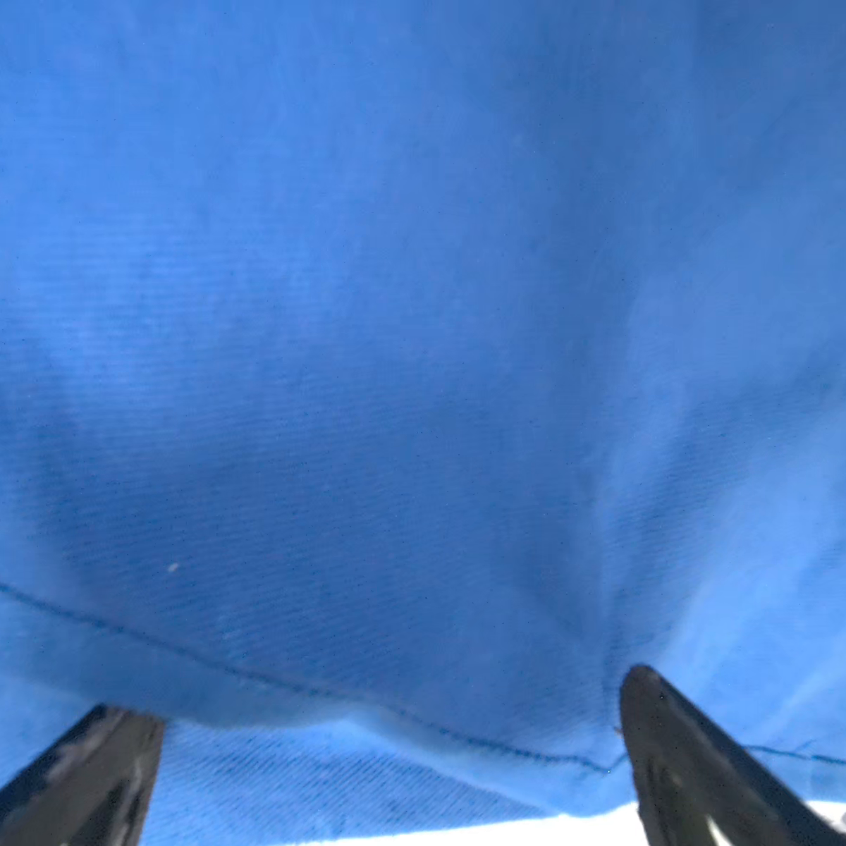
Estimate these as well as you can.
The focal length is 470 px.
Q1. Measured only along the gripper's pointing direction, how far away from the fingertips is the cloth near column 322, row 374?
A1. About 0.016 m.

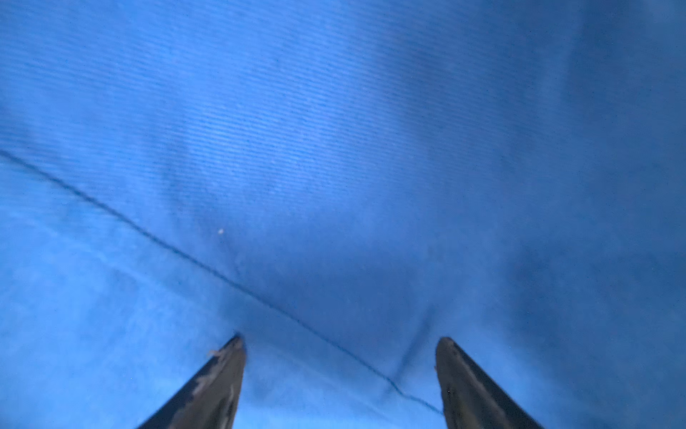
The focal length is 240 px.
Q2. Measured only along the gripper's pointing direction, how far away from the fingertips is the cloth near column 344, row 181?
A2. About 0.020 m.

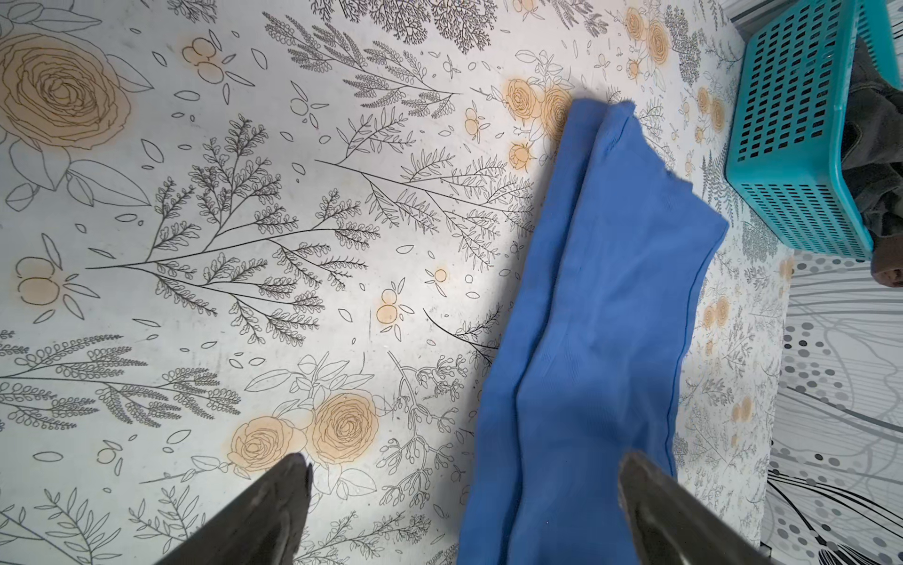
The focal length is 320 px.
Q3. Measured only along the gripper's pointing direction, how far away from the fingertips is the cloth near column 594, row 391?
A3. About 0.136 m.

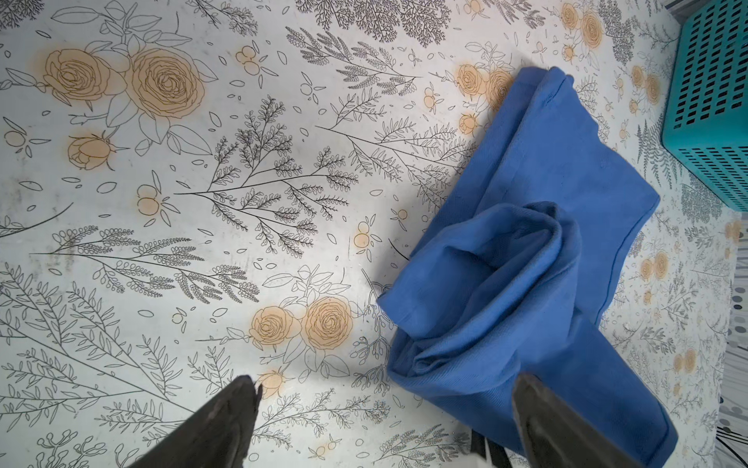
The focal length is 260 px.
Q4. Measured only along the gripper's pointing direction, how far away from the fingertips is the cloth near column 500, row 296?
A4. About 0.075 m.

